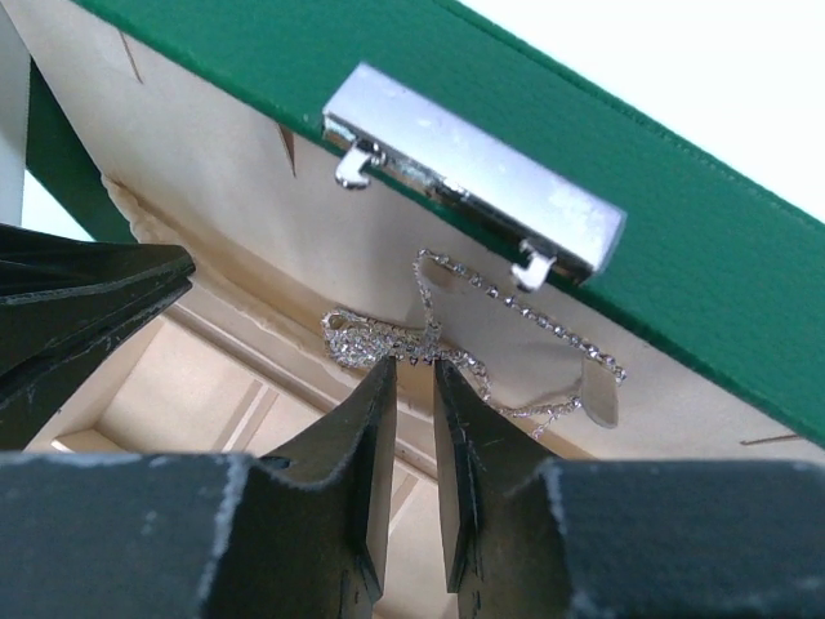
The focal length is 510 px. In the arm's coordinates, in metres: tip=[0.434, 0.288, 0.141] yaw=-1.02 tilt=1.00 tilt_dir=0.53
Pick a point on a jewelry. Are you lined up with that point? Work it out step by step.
Jewelry: pixel (356, 338)
Spot straight below the gripper: (409, 353)
Offset right in the picture: about -0.018 m
Offset up in the picture: about 0.005 m
Picture right, in the arm's axes = (cos(yaw), sin(yaw)) = (cos(-1.02), sin(-1.02)) = (0.523, -0.852)
Picture up, in the arm's axes = (-sin(yaw), cos(yaw)) = (0.852, 0.523)
Move = offset right * picture right + offset up * picture up = -0.018 * (0.523, -0.852) + 0.005 * (0.852, 0.523) = (-0.005, 0.018) m
Target = tip + move = (0.434, 0.288) + (-0.005, 0.018) = (0.429, 0.306) m
Distance to move = sqrt((-0.005)^2 + 0.018^2) = 0.019 m
Lined up (within 0.02 m)? 0.019 < 0.02, so yes
